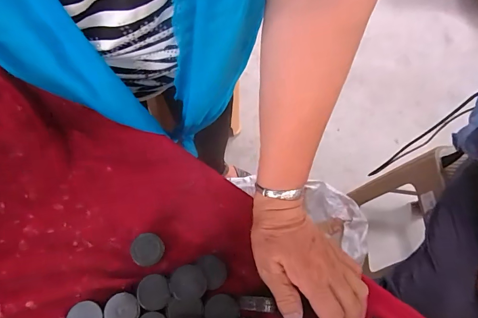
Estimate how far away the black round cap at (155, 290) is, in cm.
31.3
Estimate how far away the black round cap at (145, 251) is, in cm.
33.6
